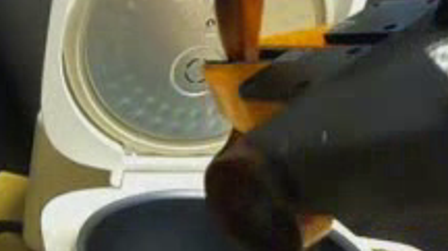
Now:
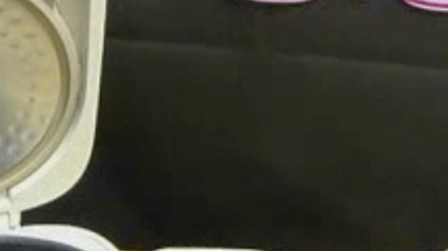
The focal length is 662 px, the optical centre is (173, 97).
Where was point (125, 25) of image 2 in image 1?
hidden
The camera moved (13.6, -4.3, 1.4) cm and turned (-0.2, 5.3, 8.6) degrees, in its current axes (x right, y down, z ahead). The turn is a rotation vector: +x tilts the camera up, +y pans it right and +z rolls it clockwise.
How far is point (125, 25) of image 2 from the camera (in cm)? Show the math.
Match in image 1: hidden, so can't triangulate
Estimated depth ≈ 76.7 cm
